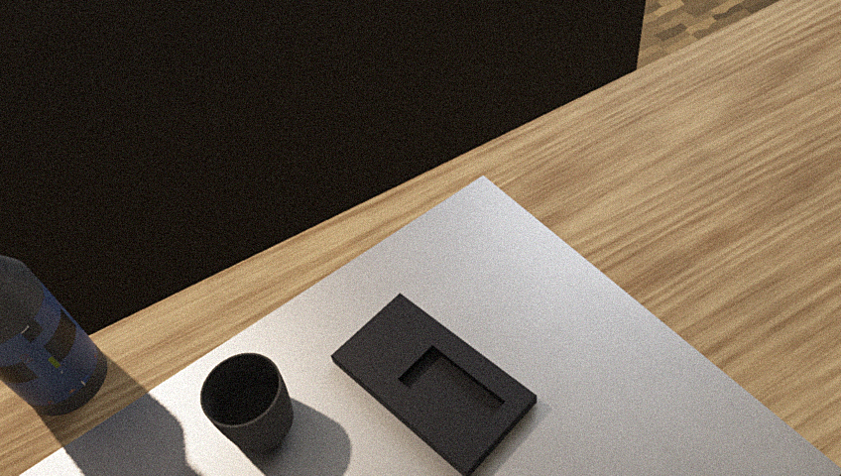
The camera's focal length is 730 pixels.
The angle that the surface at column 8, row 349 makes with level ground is 90 degrees.
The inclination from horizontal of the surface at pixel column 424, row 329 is 0 degrees.
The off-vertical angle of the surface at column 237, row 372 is 3 degrees.
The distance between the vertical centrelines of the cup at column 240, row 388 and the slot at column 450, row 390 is 122 millimetres.
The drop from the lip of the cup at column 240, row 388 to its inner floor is 34 millimetres.
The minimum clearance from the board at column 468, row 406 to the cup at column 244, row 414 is 36 millimetres.
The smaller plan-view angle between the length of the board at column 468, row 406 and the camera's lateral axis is 44 degrees.
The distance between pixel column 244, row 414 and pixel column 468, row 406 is 140 millimetres.
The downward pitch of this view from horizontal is 50 degrees.
